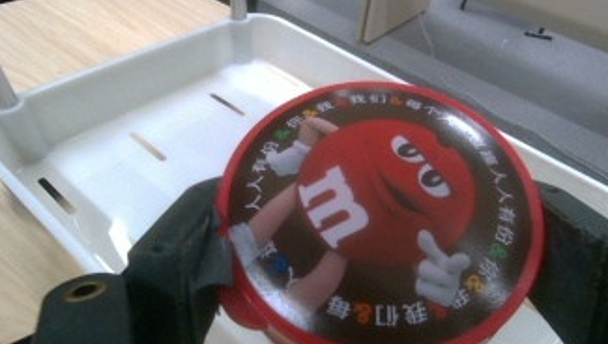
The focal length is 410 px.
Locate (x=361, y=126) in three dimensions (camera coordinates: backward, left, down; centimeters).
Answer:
(-9.2, -1.3, -1.0)

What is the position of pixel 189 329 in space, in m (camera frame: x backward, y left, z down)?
(-0.072, 0.020, 0.028)

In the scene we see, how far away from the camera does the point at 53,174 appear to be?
9.34 inches

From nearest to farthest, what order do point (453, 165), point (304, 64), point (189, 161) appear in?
point (453, 165), point (189, 161), point (304, 64)

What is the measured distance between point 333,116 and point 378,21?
1.745 metres

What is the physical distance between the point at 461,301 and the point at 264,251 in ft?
0.120

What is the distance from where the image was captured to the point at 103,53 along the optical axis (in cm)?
39.7

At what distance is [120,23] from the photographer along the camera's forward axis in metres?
0.440

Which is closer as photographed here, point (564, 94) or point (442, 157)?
point (442, 157)

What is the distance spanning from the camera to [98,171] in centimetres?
24.1

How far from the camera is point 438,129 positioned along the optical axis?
0.295ft

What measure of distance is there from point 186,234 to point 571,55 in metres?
2.247

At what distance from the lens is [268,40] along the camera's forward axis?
0.318m

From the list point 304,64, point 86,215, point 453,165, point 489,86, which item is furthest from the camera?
point 489,86

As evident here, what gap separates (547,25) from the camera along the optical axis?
1.268 m

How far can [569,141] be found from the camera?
1386mm

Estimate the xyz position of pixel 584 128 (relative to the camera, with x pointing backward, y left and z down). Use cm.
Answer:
(-144.9, -105.2, -16.5)

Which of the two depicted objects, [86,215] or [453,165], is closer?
[453,165]

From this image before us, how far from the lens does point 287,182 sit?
85 millimetres

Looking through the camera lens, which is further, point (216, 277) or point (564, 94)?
point (564, 94)

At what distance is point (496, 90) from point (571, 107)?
29.7 cm

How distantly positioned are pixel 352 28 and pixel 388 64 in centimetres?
28.2

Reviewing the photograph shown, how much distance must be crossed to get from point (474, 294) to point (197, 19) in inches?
17.99
